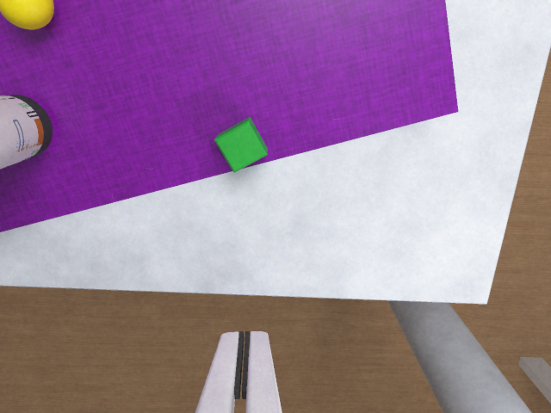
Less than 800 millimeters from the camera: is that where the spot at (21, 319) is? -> no
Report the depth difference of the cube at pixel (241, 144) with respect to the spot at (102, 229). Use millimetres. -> -57 millimeters
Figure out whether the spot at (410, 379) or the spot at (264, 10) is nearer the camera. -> the spot at (264, 10)
